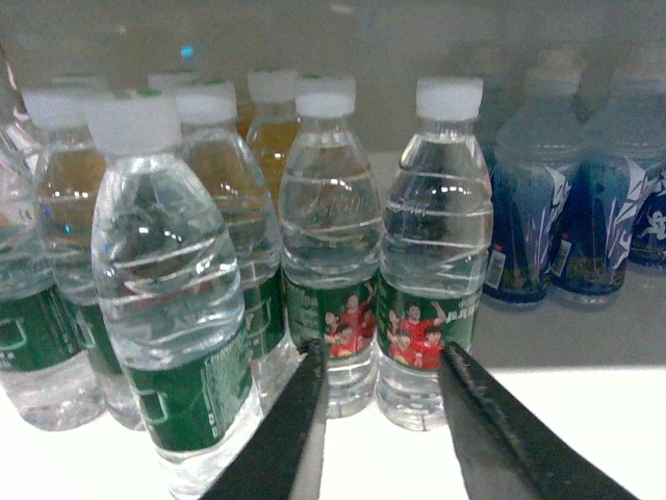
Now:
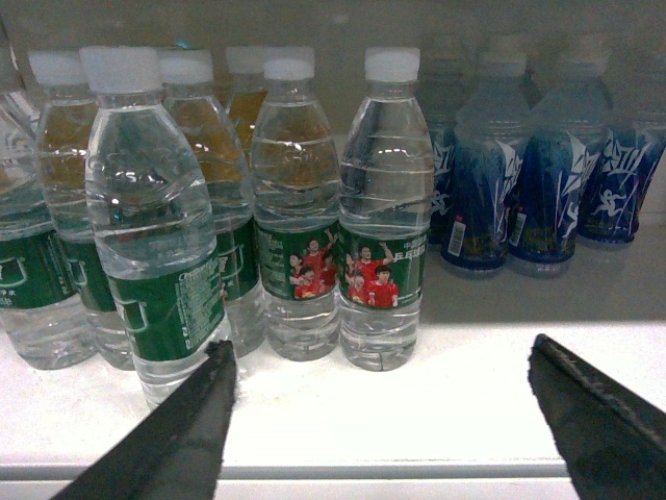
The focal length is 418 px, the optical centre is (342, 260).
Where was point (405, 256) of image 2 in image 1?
[459, 316]
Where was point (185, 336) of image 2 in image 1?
[212, 424]
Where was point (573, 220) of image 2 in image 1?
[625, 249]
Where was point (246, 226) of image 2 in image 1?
[273, 278]
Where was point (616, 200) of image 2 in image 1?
[664, 223]
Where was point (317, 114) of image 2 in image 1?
[357, 154]
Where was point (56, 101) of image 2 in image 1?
[57, 146]
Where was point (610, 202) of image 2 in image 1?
[659, 225]
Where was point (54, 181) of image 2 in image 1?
[55, 237]
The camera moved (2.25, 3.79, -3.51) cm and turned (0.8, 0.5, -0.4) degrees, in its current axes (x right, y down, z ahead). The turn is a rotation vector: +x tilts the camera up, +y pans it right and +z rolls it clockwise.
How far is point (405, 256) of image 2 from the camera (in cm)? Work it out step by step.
In image 1: (459, 316)
Lens distortion: small
Without the rotation = (459, 316) rotated by (-0.8, -0.5, 0.4) degrees = (455, 323)
Parallax in y = 323 − 256 = 67 px
Pixels from centre = 323 − 260 = 63 px
Depth = (focal length × move down − pixels from centre × move ahead) ÷ parallax = (418 × 3.79 − 63 × (-3.51)) ÷ 67 = (1584.22 − (-221.13)) ÷ 67 = 1805.35 ÷ 67 = 26.9 cm
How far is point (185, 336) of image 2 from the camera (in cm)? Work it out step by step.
In image 1: (212, 424)
Lens distortion: small
Without the rotation = (212, 424) rotated by (-0.8, -0.5, 0.4) degrees = (206, 430)
Parallax in y = 430 − 336 = 94 px
Pixels from centre = 430 − 260 = 170 px
Depth = (focal length × move down − pixels from centre × move ahead) ÷ parallax = (418 × 3.79 − 170 × (-3.51)) ÷ 94 = (1584.22 − (-596.7)) ÷ 94 = 2180.92 ÷ 94 = 23.2 cm
